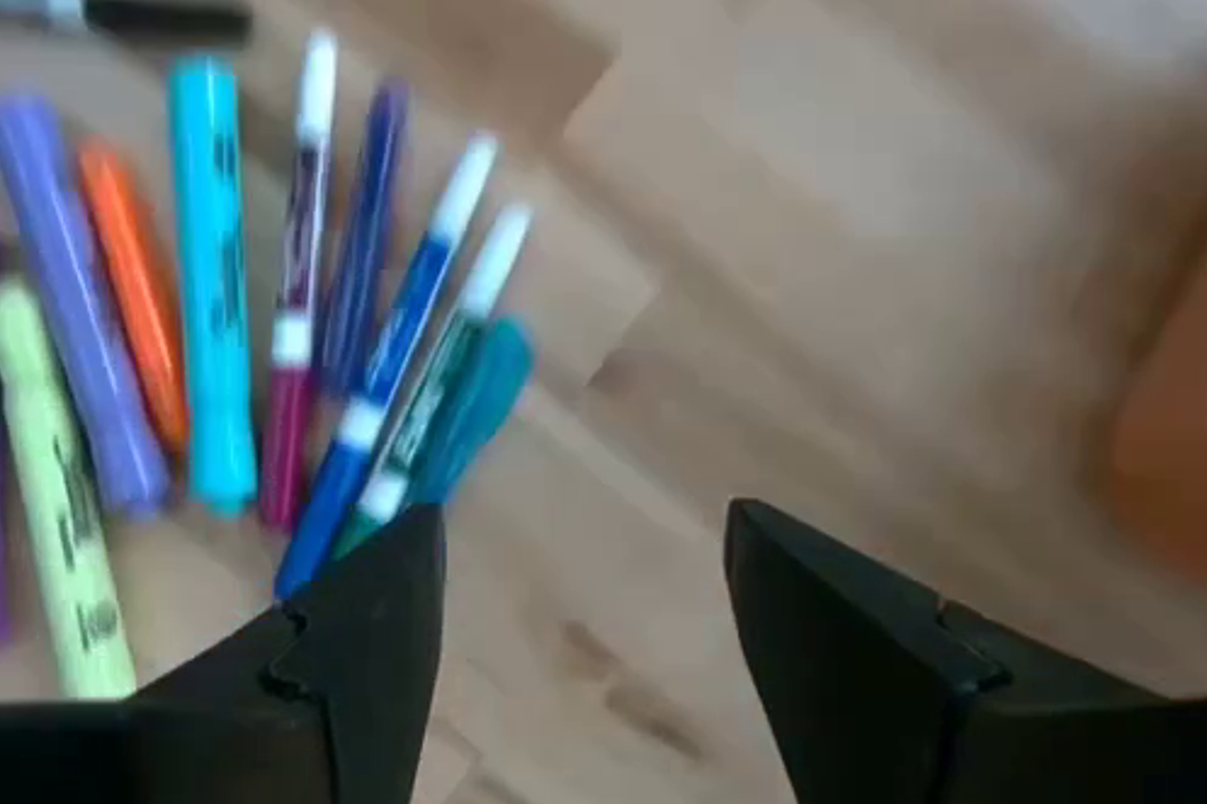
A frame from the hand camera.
1. Would a small pan to the right move the blue marker located at (205, 137) closer to the edge of the picture?
yes
2. Were this image turned on its side counterclockwise, would the yellow marker located at (44, 433) be shown below or above the green marker located at (501, 246)?
below
3. Which side edge of the image, right or left, would the blue marker located at (205, 137) reach first if pushed sideways along the shortest route out?
left
4. If this photo were flipped top-to-bottom, which side of the yellow marker located at (44, 433) would the green marker located at (501, 246) be on: right or left?
right
